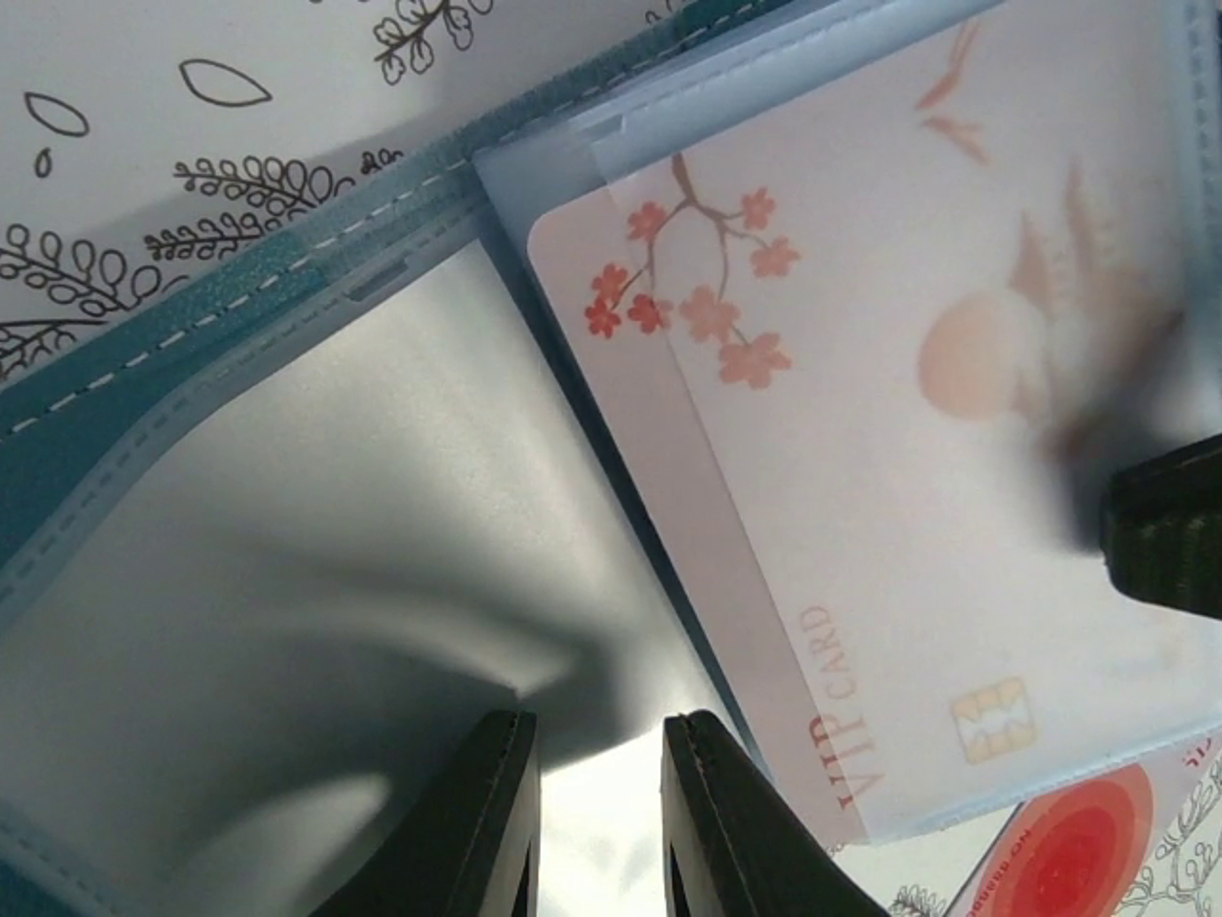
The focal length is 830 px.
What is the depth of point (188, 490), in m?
0.076
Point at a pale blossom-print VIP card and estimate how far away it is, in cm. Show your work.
Pixel: (867, 295)
Edge pixels: (675, 565), (1210, 320)
Size in pixels = sqrt((1210 - 675)^2 + (565 - 320)^2) = 588 px
Real size: about 5.8 cm
Depth = focal length * real size / size in pixels = 830 * 5.8 / 588 = 8.2 cm
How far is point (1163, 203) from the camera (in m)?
0.077
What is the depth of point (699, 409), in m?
0.079
